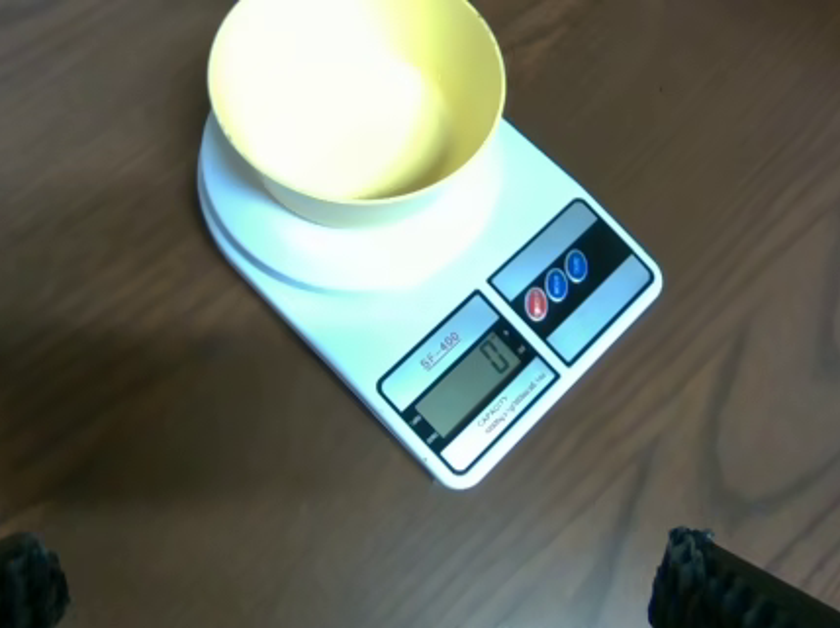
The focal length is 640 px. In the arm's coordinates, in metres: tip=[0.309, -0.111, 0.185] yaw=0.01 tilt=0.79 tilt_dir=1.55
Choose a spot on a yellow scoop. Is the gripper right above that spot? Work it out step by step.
Yellow scoop: at (355, 81)
Where the gripper would land: (347, 576)
Offset right in the picture ≈ 0.000 m
Offset up in the picture ≈ 0.218 m
Picture right, in the arm's axes = (cos(yaw), sin(yaw)) = (cos(0.01), sin(0.01)) = (1.000, 0.010)
Picture up, in the arm's axes = (-sin(yaw), cos(yaw)) = (-0.010, 1.000)
Move = offset right · picture right + offset up · picture up = 0.000 · (1.000, 0.010) + 0.218 · (-0.010, 1.000) = (-0.002, 0.218) m
New position = tip + move = (0.309, -0.111) + (-0.002, 0.218) = (0.307, 0.107) m
Length of the move = √((-0.002)² + 0.218²) = 0.218 m
Lined up (within 0.02 m)? 0.218 ≥ 0.02, so no
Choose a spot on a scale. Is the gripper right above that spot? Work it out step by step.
Scale: at (461, 306)
Where the gripper would land: (347, 576)
Offset right in the picture ≈ 0.050 m
Offset up in the picture ≈ 0.118 m
Picture right, in the arm's axes = (cos(yaw), sin(yaw)) = (cos(0.01), sin(0.01)) = (1.000, 0.010)
Picture up, in the arm's axes = (-sin(yaw), cos(yaw)) = (-0.010, 1.000)
Move = offset right · picture right + offset up · picture up = 0.050 · (1.000, 0.010) + 0.118 · (-0.010, 1.000) = (0.049, 0.118) m
New position = tip + move = (0.309, -0.111) + (0.049, 0.118) = (0.358, 0.007) m
Length of the move = √(0.049² + 0.118²) = 0.128 m
Lined up (within 0.02 m)? 0.128 ≥ 0.02, so no
